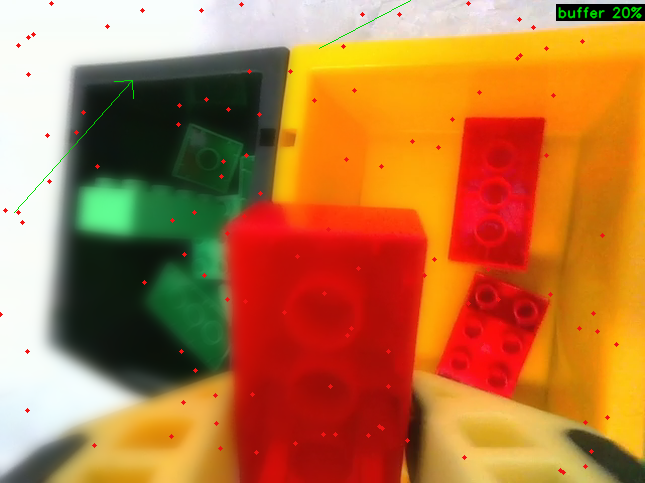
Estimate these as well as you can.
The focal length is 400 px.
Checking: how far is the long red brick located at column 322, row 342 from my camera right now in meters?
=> Approx. 0.068 meters.
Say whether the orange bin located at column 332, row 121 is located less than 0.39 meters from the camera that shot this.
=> Yes.
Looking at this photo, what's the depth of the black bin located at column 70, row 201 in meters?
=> Approx. 0.194 meters.
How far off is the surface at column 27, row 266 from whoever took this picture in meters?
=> Approx. 0.328 meters.
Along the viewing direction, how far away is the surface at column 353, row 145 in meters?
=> Approx. 0.192 meters.
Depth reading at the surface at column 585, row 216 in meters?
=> Approx. 0.152 meters.
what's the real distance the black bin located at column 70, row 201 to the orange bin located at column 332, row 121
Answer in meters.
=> Approx. 0.135 meters.
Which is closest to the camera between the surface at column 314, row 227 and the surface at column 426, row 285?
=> The surface at column 314, row 227.
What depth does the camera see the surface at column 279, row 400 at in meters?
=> Approx. 0.072 meters.
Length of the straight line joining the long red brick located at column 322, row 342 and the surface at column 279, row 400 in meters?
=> Approx. 0.015 meters.
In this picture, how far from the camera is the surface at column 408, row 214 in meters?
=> Approx. 0.076 meters.
